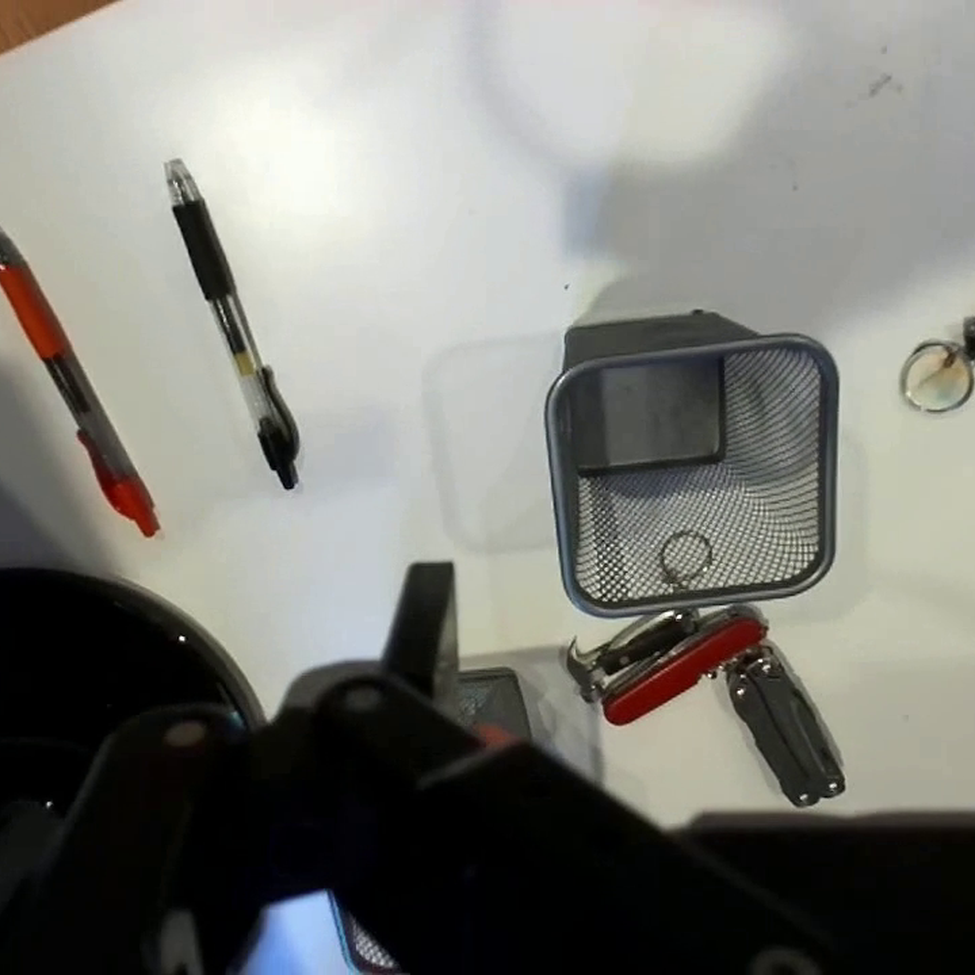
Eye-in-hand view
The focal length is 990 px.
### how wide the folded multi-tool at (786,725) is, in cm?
3.6 cm

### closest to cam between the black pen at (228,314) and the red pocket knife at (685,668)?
the black pen

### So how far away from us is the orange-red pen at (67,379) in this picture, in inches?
16.5 in

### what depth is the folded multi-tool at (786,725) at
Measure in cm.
49.4 cm

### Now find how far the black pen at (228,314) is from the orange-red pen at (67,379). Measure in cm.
7.5 cm

